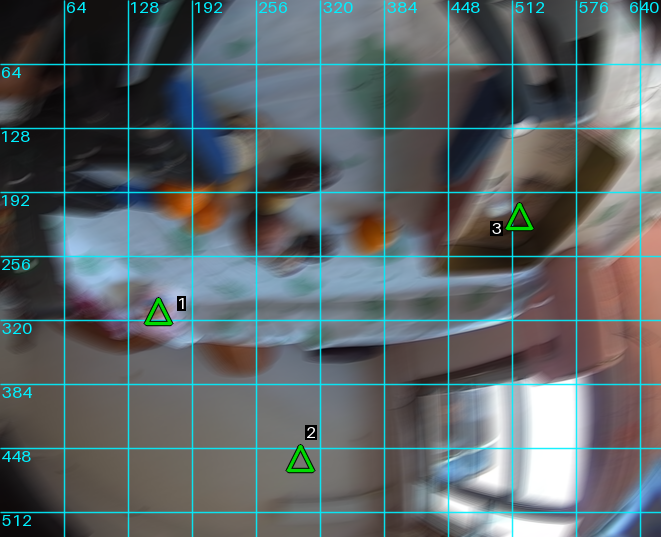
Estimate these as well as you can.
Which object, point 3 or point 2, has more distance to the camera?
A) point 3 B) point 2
B) point 2
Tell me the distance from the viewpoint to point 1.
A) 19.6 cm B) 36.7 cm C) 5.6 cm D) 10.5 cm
B) 36.7 cm
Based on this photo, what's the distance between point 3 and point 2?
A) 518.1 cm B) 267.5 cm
B) 267.5 cm
